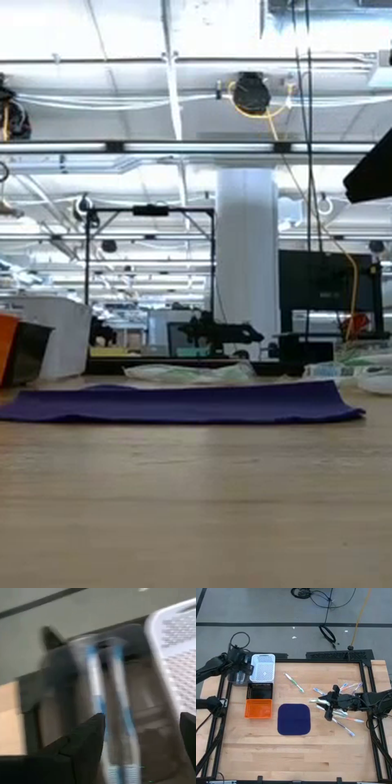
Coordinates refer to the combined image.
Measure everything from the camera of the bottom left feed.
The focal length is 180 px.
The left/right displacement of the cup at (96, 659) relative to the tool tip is 4 centimeters to the left.
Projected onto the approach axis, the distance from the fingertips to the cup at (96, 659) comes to 11 centimeters.
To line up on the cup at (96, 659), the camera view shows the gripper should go up.
